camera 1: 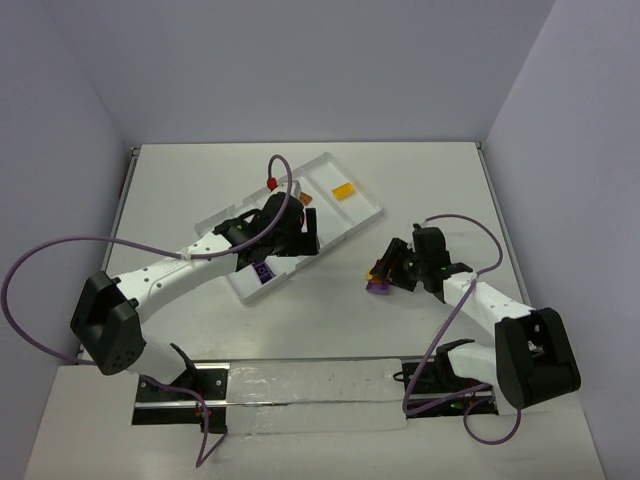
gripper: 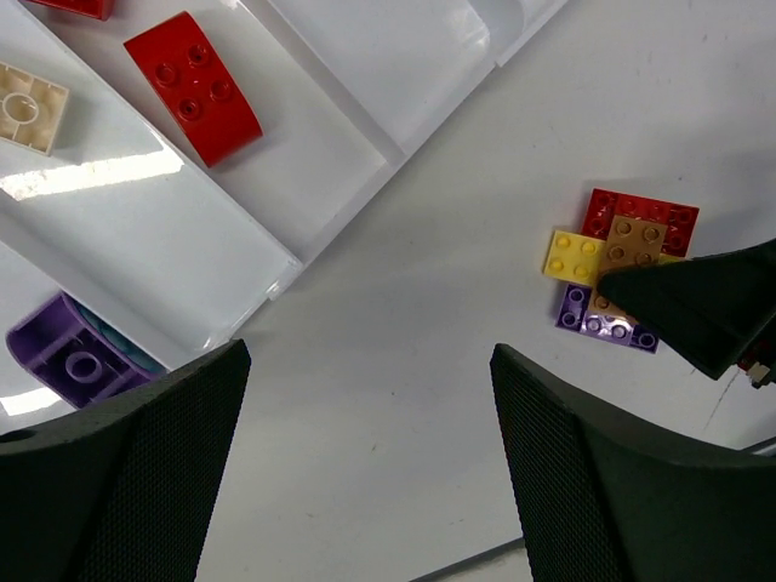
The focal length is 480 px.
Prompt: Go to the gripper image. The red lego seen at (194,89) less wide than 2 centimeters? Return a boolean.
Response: False

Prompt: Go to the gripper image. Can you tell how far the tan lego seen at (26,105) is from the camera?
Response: 20.5 centimeters.

